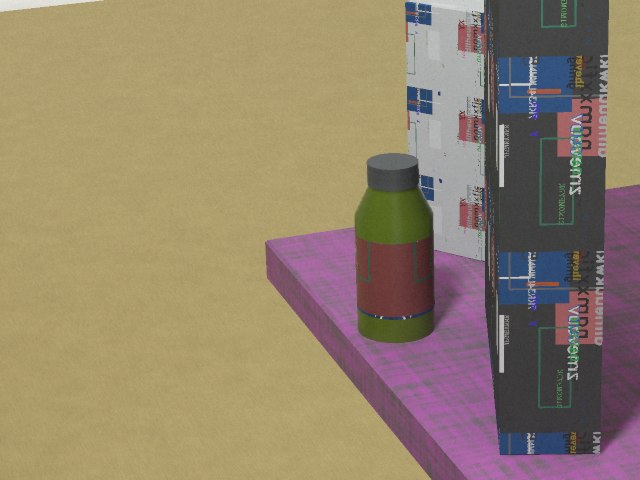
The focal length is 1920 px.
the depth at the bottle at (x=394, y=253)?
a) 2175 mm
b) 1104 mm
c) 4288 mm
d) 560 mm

b

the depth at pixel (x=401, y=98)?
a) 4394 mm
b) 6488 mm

a

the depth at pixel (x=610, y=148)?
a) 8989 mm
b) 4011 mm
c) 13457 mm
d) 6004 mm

b

